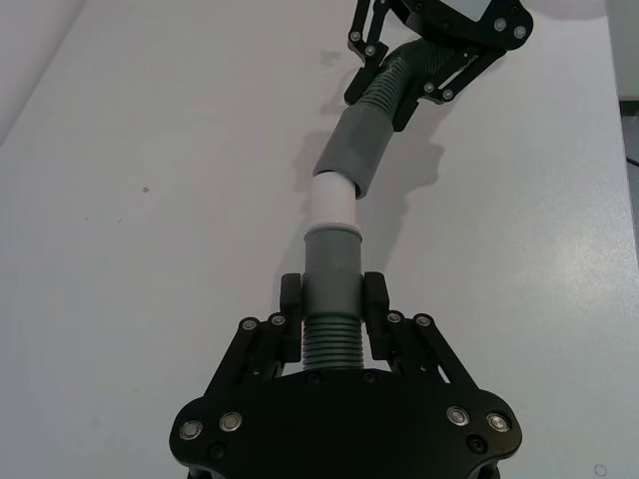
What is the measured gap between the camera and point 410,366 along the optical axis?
0.428ft

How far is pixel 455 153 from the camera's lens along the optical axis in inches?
11.72

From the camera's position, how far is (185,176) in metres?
0.334

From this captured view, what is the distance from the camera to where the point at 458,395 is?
0.108m

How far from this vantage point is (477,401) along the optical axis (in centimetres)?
10.7

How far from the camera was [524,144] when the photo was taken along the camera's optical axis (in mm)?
291

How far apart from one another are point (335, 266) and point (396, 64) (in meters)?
0.110

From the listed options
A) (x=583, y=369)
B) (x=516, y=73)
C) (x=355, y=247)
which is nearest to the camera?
(x=355, y=247)

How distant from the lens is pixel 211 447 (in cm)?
9.6

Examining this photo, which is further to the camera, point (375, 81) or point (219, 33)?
point (219, 33)

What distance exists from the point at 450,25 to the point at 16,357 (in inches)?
13.98

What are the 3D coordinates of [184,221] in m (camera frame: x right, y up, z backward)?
(-0.107, 0.016, -0.314)

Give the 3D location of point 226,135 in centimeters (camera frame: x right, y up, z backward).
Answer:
(-8.1, 9.3, -34.5)

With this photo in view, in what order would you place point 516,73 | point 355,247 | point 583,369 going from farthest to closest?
point 516,73
point 583,369
point 355,247

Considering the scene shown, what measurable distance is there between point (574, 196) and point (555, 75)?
11.4 cm

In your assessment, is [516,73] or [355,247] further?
[516,73]

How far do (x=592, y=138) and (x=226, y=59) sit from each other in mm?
327

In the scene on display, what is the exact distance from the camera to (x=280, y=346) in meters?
0.142

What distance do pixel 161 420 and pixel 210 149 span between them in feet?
0.708

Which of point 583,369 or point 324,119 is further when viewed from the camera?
point 324,119

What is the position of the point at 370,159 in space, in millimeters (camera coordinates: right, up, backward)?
(24, 38, -183)

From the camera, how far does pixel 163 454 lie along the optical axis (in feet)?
0.789

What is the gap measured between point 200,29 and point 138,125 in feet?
0.430
